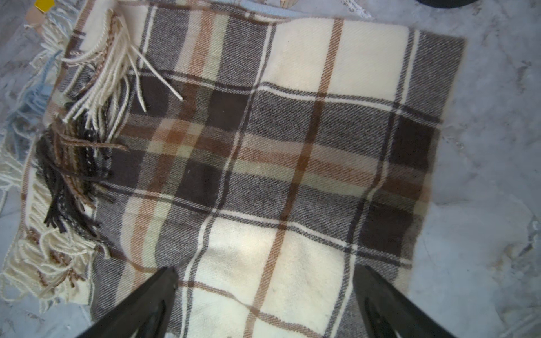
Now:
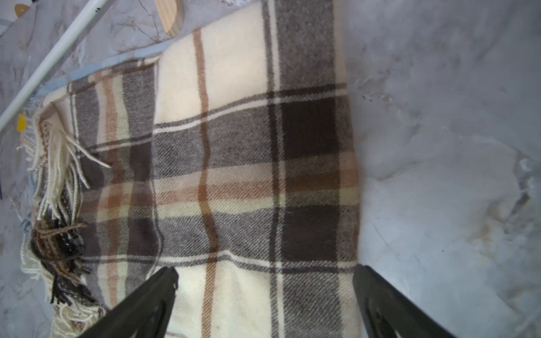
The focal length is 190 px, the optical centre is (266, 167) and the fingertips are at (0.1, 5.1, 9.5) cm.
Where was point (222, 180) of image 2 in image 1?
[327, 158]
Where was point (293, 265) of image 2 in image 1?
[367, 250]
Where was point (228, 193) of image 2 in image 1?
[329, 172]
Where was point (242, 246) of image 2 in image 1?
[318, 223]
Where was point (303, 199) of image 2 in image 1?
[387, 199]
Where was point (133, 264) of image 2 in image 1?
[178, 208]
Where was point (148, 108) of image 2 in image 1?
[248, 62]
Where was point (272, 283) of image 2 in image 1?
[346, 261]
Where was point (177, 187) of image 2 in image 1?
[265, 148]
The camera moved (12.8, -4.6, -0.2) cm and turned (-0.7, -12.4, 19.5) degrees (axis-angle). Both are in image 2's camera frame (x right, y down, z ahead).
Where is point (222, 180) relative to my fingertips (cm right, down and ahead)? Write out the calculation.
In image 1: (327, 158)
Lens distortion: small
Corrected for the turn = (327, 158) rotated by (0.7, 12.4, -19.5) degrees = (368, 125)
Parallax in x = 368 - 222 = 146 px
Pixels from centre = 368 - 266 = 102 px
Depth = (focal length * move right - pixels from centre * move ahead) / parallax = (190 * 12.8 - 102 * (-0.2)) / 146 = (2432 - (-20.4)) / 146 = 2452.4 / 146 = 16.8 cm
Right of the camera = (x - centre x) * depth / focal length = (222 - 266) * 16.8 / 190 = -3.9 cm
Down from the camera = (y - centre y) * depth / focal length = (180 - 167) * 16.8 / 190 = 1.1 cm
Offset = (right, down, depth) - fingertips = (-3.9, 1.1, 16.8) - (0.1, 5.1, 9.5) = (-4.0, -4.0, 7.3) cm
Between the fingers? no
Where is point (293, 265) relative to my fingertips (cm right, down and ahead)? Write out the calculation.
In image 1: (367, 250)
Lens distortion: small
Corrected for the turn = (367, 250) rotated by (0.7, 12.4, -19.5) degrees = (454, 209)
Parallax in x = 454 - 293 = 161 px
Pixels from centre = 454 - 266 = 188 px
Depth = (focal length * move right - pixels from centre * move ahead) / parallax = (190 * 12.8 - 188 * (-0.2)) / 161 = (2432 - (-37.6)) / 161 = 2469.6 / 161 = 15.3 cm
Right of the camera ~ 2.2 cm
Down from the camera ~ 7.3 cm
Offset = (right, down, depth) - fingertips = (2.2, 7.3, 15.3) - (0.1, 5.1, 9.5) = (2.1, 2.2, 5.8) cm
Between the fingers? no
